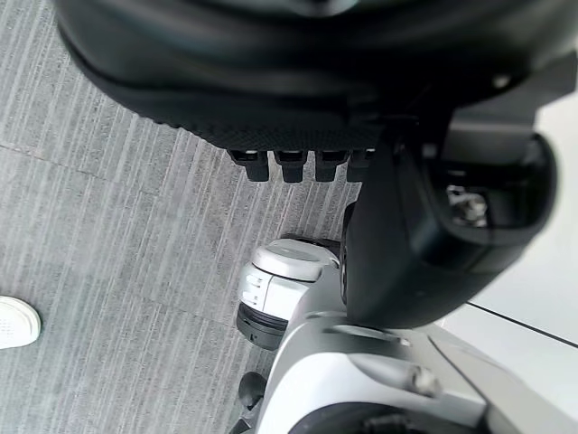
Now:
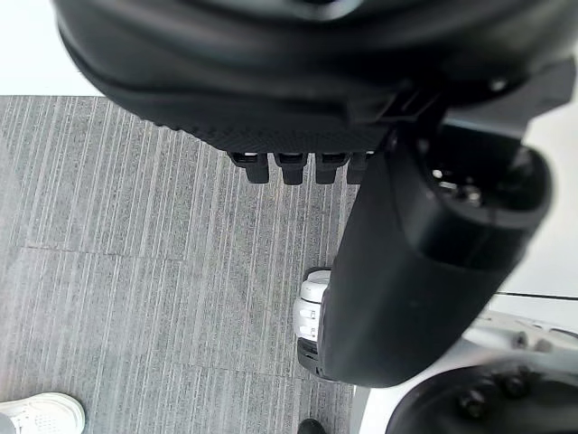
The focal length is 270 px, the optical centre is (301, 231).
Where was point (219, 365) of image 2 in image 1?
[178, 306]
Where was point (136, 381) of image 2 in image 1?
[95, 303]
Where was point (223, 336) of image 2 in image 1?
[187, 280]
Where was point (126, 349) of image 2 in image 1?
[89, 271]
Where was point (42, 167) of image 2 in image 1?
[24, 61]
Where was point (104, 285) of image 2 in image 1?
[73, 203]
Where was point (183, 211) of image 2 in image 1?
[167, 143]
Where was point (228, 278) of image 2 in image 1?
[202, 224]
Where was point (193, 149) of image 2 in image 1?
hidden
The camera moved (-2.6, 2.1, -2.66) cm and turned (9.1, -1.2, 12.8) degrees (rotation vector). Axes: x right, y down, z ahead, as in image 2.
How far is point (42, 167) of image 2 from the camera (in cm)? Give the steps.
In image 1: (24, 61)
Lens distortion: too large to triangulate
Depth ≈ 68.0 cm
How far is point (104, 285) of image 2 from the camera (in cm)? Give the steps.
In image 1: (73, 203)
Lens distortion: small
With the camera's turn undone = (73, 203) rotated by (-9.1, 1.2, -12.8) degrees = (84, 296)
Disparity in x = 84 − 104 = -20 px
Pixels from centre = 84 − 301 = -217 px
Depth = (focal length × move right − pixels from centre × move ahead) ÷ disparity = (270 × (-2.6) − (-217) × (-2.66)) ÷ (-20) = (-702 − 577.22) ÷ (-20) = -1279.22 ÷ (-20) = 64.0 cm
